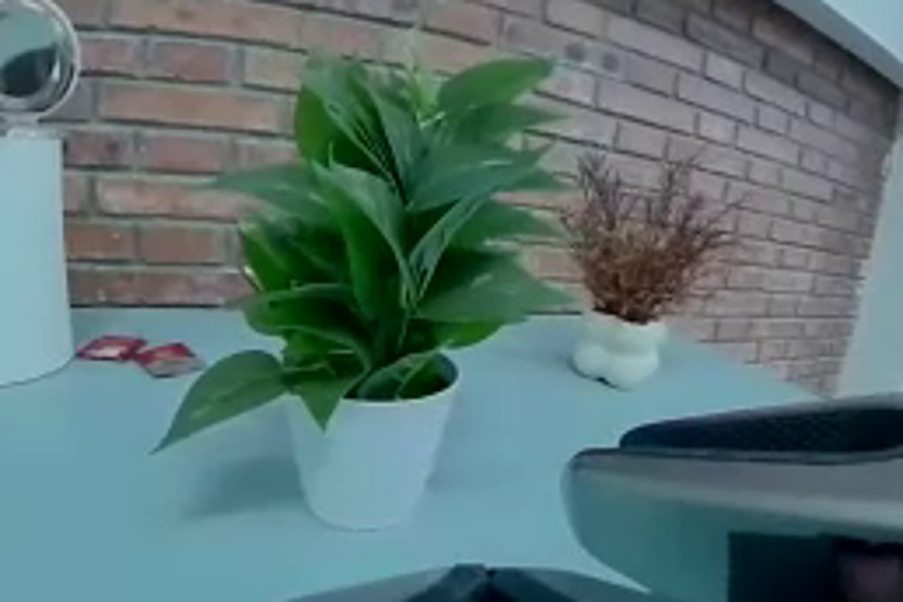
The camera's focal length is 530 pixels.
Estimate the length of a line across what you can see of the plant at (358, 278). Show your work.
Actual size ≈ 16.7 cm
Edge pixels: (346, 66), (365, 398)
Size in the image = √((365 − 346)² + (398 − 66)²) = 333 px
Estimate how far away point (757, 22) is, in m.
0.903
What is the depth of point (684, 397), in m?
0.581
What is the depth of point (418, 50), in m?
0.675
